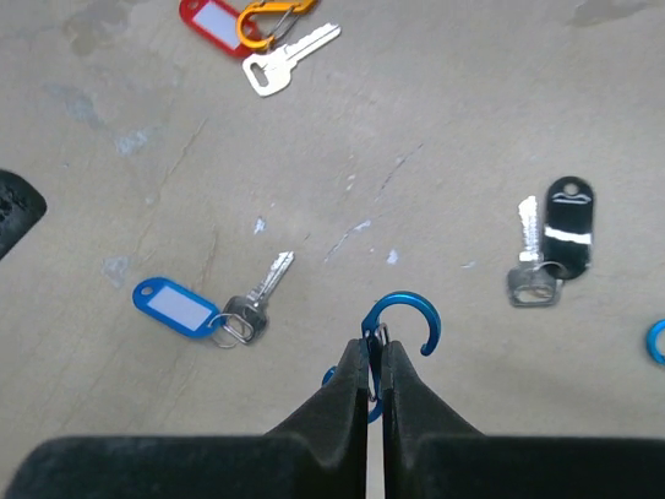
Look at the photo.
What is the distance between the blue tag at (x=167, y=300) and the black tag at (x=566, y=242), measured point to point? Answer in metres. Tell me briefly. The distance is about 0.200 metres.
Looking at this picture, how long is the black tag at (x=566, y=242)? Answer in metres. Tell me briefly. around 0.048 metres
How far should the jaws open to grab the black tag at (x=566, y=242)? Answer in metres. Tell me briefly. I'd put it at 0.022 metres.
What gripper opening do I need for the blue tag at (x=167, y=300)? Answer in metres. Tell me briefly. Around 0.021 metres, I'd say.
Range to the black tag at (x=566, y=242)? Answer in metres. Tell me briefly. Approximately 0.223 metres.
